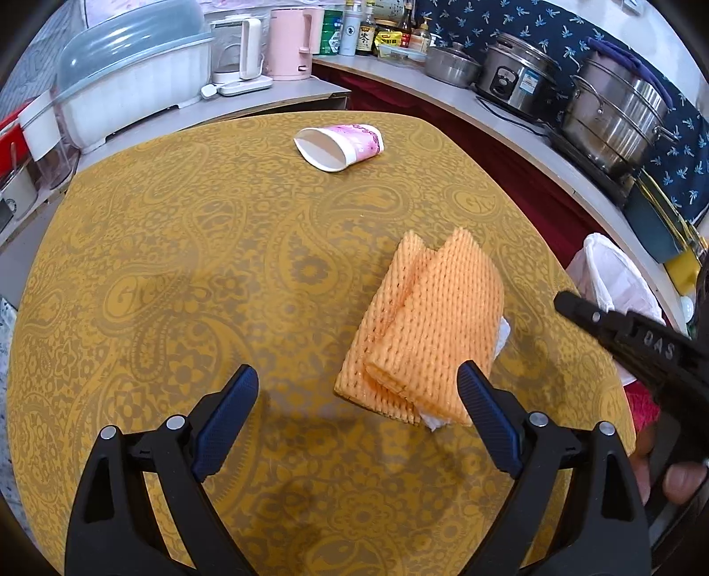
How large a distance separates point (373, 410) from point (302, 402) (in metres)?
0.044

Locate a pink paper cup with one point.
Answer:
[339, 146]

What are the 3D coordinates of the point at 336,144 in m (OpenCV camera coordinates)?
(-0.019, -0.149, 0.256)

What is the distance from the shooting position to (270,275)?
7.95 inches

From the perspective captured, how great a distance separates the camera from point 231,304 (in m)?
0.184

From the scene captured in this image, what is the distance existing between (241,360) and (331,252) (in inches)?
4.35

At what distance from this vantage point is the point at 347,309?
0.196 m

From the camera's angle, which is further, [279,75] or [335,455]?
[279,75]

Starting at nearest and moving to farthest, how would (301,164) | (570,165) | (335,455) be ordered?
(335,455) → (301,164) → (570,165)

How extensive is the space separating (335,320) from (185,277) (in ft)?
0.416

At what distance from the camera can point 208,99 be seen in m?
0.475

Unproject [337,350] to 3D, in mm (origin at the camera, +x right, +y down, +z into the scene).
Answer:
(-12, 42, 179)

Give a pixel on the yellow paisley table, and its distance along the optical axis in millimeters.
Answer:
[177,248], 202 millimeters

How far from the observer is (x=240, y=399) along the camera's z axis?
0.095 meters

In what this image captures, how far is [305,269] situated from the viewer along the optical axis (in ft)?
0.685

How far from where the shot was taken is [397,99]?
1.890ft

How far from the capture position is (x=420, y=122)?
1.446ft

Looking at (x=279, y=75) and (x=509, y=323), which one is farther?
(x=279, y=75)

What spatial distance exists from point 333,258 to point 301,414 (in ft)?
0.402
